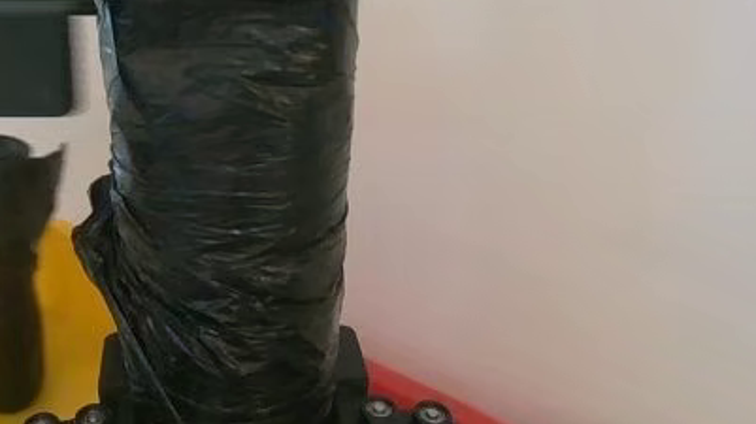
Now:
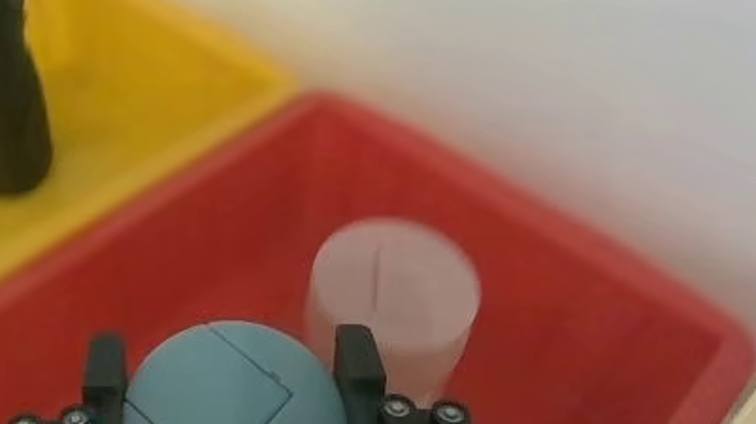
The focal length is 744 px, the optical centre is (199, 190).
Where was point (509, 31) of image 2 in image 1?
[402, 308]
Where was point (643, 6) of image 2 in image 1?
[485, 290]
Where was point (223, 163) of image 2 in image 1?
hidden
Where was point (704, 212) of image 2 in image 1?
out of view
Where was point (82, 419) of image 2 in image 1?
on the gripper
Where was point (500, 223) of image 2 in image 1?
out of view
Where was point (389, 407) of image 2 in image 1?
on the gripper
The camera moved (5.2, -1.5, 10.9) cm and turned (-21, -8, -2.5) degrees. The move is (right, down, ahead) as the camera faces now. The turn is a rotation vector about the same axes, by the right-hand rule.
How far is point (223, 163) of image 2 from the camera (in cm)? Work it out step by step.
Match in image 1: hidden, so can't triangulate
Depth by eye ≈ 30.0 cm
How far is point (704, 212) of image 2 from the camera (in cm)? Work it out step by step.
Match in image 1: out of view, so can't triangulate
Depth by eye ≈ 27.9 cm
